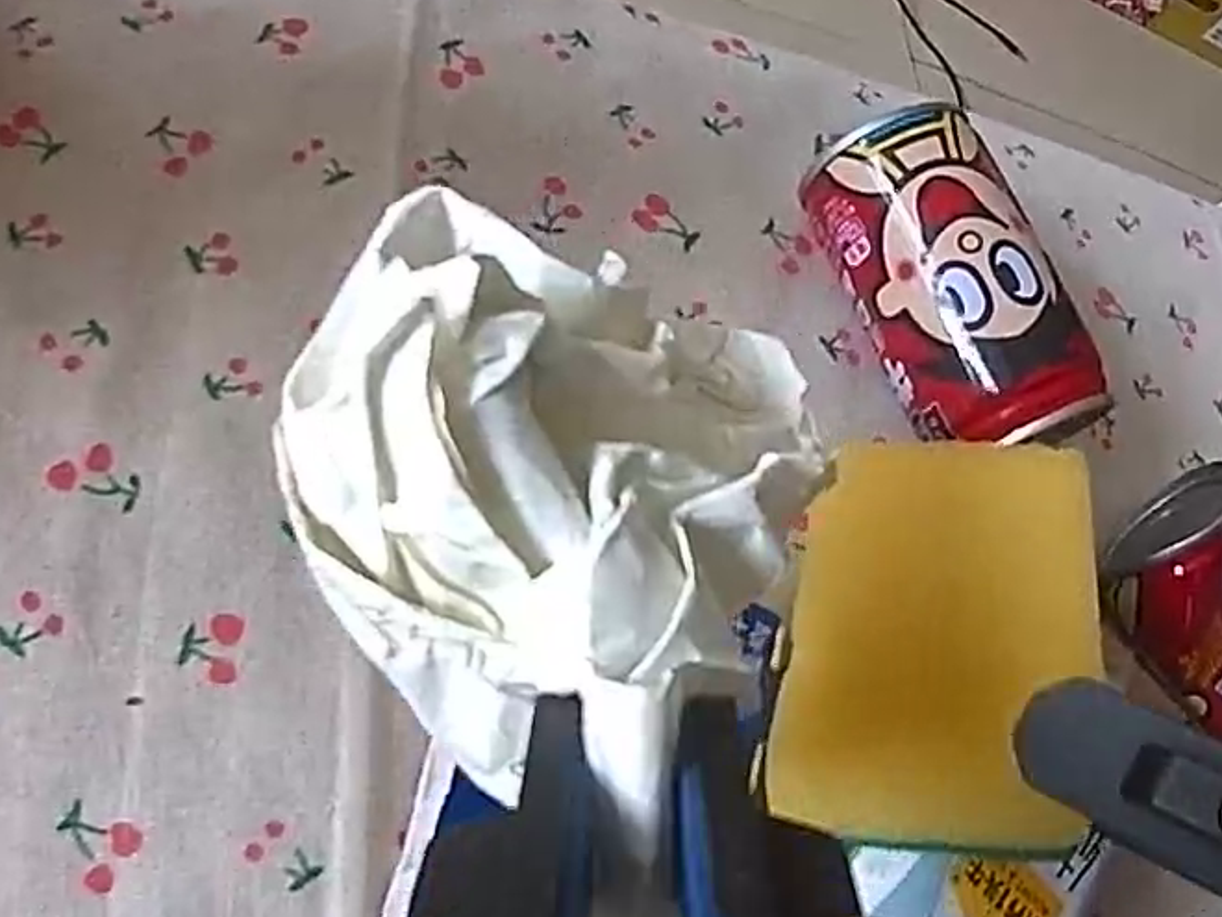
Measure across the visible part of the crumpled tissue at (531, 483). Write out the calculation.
Real size: about 5.8 cm
Edges: (413, 713), (631, 290)
Size in pixels = sqrt((631 - 413)^2 + (713 - 290)^2) = 476 px
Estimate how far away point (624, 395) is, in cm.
13.3
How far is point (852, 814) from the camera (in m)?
0.19
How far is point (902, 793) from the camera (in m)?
0.19
